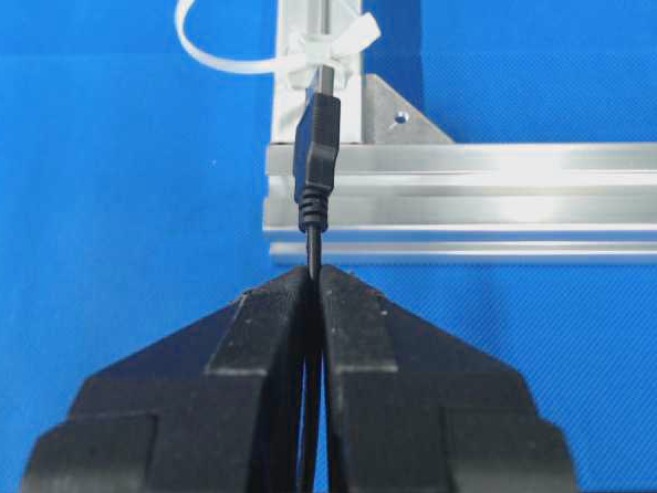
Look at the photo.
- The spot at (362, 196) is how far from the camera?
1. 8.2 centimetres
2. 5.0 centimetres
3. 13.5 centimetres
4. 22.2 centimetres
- 4
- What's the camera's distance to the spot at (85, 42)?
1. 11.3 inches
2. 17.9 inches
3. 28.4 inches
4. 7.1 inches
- 1
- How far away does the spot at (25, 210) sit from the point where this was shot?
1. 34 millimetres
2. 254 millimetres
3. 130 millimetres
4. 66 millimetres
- 2
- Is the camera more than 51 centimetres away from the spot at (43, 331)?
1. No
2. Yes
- 1
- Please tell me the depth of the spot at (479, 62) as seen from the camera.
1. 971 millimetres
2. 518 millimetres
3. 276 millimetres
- 3
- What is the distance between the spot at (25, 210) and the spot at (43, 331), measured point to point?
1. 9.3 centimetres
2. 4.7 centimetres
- 2
